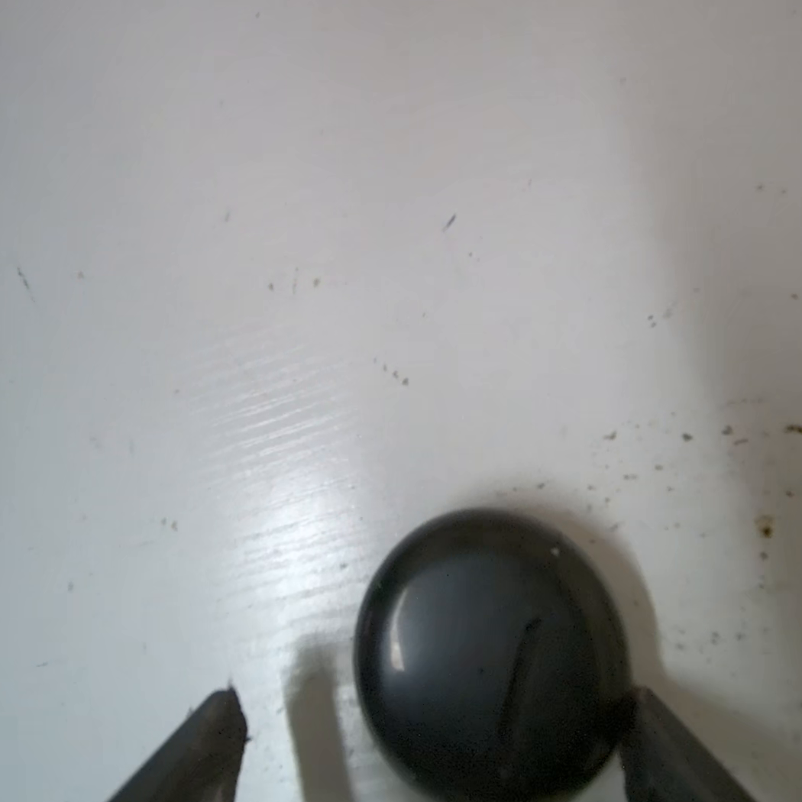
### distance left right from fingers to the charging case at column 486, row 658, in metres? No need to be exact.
0.01 m to the right.

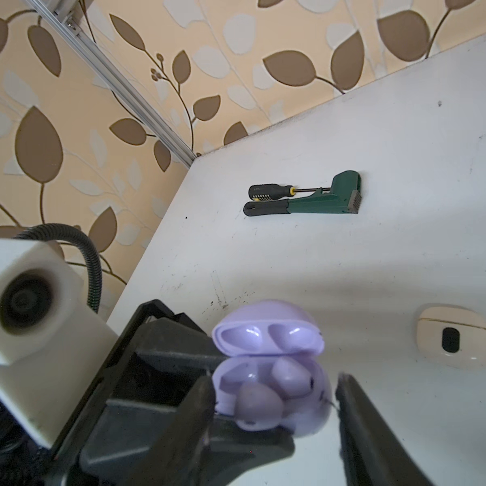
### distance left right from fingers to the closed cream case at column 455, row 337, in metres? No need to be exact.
0.15 m to the right.

